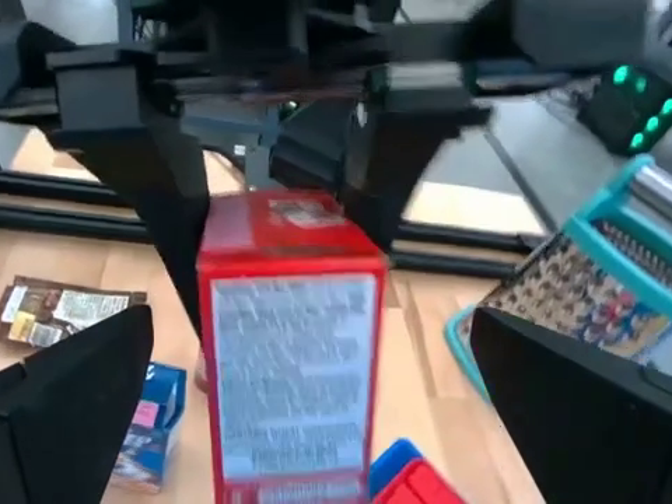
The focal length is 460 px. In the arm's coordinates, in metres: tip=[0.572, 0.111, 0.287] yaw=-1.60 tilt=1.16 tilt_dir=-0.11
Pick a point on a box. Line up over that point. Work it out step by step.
Box: at (291, 265)
Where the gripper would land: (319, 328)
Error right in the picture ≈ -0.009 m
Error up in the picture ≈ 0.005 m
Picture right, in the arm's axes = (cos(yaw), sin(yaw)) = (cos(-1.60), sin(-1.60)) = (-0.029, -1.000)
Picture up, in the arm's axes = (-sin(yaw), cos(yaw)) = (1.000, -0.029)
Move = error right * picture right + error up * picture up = -0.009 * (-0.029, -1.000) + 0.005 * (1.000, -0.029) = (0.005, 0.009) m
Goal = tip + move = (0.572, 0.111) + (0.005, 0.009) = (0.577, 0.120) m
Distance to move = sqrt(0.005^2 + 0.009^2) = 0.010 m
Lined up before the move (within 0.02 m)? 0.010 < 0.02, so yes
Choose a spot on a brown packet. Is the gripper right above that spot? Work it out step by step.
Brown packet: at (45, 308)
Where the gripper would land: (319, 328)
Error right in the picture ≈ -0.173 m
Error up in the picture ≈ 0.189 m
Picture right, in the arm's axes = (cos(yaw), sin(yaw)) = (cos(-1.60), sin(-1.60)) = (-0.029, -1.000)
Picture up, in the arm's axes = (-sin(yaw), cos(yaw)) = (1.000, -0.029)
Move = error right * picture right + error up * picture up = -0.173 * (-0.029, -1.000) + 0.189 * (1.000, -0.029) = (0.194, 0.168) m
Goal = tip + move = (0.572, 0.111) + (0.194, 0.168) = (0.766, 0.279) m
Distance to move = sqrt(0.194^2 + 0.168^2) = 0.257 m
Lined up (within 0.02 m)? 0.257 >= 0.02, so no
